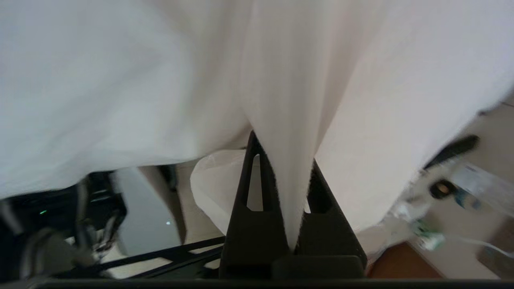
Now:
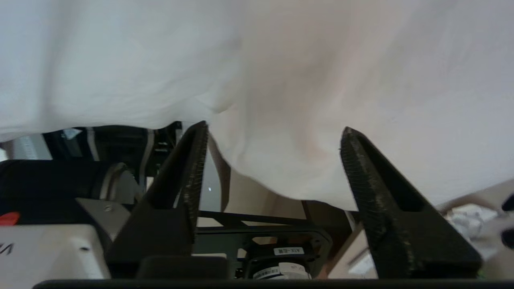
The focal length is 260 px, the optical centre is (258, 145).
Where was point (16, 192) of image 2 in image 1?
out of view
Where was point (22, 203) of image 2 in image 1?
out of view
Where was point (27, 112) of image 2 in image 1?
out of view
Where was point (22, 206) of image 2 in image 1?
out of view
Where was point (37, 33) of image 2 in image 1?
out of view
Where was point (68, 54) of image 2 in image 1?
out of view
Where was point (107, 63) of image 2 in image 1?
out of view
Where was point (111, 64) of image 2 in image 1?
out of view
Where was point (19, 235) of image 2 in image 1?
out of view
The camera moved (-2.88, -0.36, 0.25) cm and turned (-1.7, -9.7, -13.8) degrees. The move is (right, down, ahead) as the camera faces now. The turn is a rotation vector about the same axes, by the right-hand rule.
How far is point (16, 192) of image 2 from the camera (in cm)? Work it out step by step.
Same point in image 1: out of view, so can't triangulate
Depth ≈ 34.3 cm
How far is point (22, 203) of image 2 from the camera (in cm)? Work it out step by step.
Same point in image 1: out of view, so can't triangulate
Depth ≈ 33.0 cm
